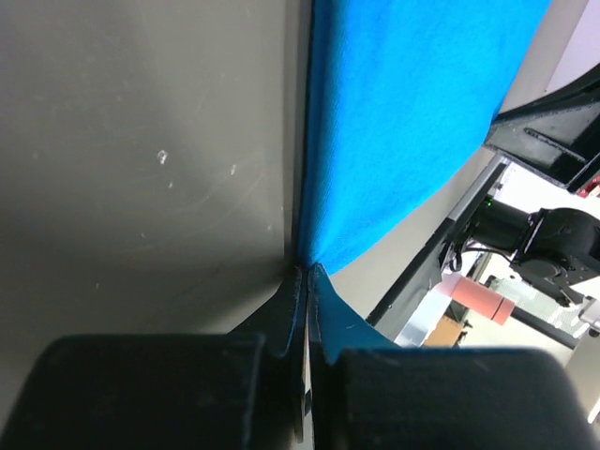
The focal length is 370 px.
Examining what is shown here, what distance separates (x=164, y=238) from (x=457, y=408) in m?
0.073

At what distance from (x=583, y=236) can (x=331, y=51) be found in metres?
0.456

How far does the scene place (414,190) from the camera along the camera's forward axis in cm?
22.8

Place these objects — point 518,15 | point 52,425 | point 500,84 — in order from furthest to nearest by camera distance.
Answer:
1. point 500,84
2. point 518,15
3. point 52,425

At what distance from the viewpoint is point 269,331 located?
0.270 ft

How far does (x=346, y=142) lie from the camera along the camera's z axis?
124 mm

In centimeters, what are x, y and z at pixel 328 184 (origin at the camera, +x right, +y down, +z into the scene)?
(0.8, -1.4, 12.6)

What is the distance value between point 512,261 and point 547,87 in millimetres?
336

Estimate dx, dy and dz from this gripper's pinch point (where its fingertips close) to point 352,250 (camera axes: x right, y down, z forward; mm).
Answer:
(23, -7, 34)

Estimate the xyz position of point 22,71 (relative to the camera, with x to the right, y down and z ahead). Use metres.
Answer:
(-0.039, -0.021, 0.050)

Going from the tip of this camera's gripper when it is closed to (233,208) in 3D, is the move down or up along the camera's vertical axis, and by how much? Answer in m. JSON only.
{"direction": "up", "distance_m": 0.024}

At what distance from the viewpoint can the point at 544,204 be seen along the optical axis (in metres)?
0.745

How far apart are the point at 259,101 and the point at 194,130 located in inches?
0.77

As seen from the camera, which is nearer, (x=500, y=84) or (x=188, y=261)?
(x=188, y=261)

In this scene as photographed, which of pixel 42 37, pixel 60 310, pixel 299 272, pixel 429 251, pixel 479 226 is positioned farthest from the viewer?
pixel 479 226

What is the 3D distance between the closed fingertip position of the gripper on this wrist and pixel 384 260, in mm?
132

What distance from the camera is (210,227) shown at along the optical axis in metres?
0.097

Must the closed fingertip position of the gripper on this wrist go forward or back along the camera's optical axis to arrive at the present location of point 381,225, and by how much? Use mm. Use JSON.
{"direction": "forward", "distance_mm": 51}

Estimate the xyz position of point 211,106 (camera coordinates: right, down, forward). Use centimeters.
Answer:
(-2.0, -2.6, 7.8)

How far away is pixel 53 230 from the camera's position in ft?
0.209

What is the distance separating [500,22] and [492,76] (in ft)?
0.145

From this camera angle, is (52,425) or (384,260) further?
(384,260)

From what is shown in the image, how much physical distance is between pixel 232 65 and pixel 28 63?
3.8 centimetres

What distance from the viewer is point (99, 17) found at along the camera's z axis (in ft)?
0.178

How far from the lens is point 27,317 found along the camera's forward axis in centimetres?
6.8

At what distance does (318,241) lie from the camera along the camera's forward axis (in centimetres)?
14.1

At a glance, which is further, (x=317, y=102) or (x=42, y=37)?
(x=317, y=102)
